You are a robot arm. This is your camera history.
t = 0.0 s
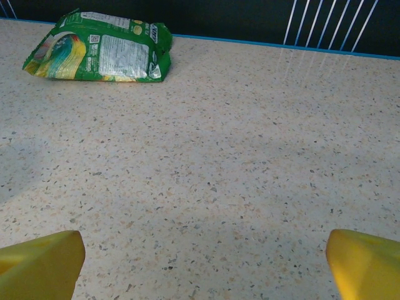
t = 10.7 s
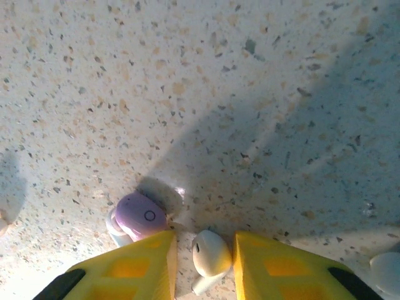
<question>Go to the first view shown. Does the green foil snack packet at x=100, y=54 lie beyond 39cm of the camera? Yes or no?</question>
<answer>No.</answer>
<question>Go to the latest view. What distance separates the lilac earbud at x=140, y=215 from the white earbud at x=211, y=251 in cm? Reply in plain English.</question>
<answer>I get 3.0cm.</answer>
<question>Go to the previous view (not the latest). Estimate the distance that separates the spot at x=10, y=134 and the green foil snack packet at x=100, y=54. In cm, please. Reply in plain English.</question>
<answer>I get 13.2cm.</answer>
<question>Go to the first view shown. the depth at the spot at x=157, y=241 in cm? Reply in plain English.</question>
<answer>I'd estimate 17.3cm.</answer>
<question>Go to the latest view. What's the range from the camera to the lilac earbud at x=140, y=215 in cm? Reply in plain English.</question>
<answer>It's about 9.2cm away.</answer>
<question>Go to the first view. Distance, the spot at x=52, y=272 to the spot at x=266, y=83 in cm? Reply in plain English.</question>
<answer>About 29.8cm, straight-line.</answer>
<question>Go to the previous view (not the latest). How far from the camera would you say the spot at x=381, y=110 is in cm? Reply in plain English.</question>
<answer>Roughly 27.9cm from the viewpoint.</answer>
